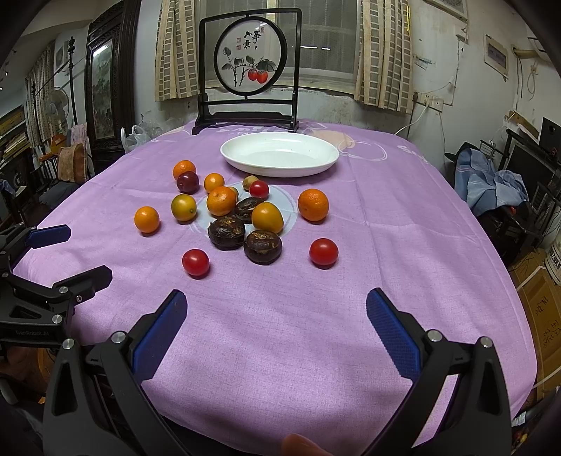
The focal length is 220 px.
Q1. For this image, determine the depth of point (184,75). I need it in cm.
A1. Approx. 102.2 cm.

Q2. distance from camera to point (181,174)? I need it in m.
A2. Approx. 0.340 m.

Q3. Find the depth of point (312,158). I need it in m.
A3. Approx. 0.471 m.

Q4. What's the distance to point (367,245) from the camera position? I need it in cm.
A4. Approx. 25.5 cm.

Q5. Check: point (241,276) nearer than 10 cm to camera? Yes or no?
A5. No.

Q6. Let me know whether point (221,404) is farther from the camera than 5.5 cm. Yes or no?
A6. Yes.

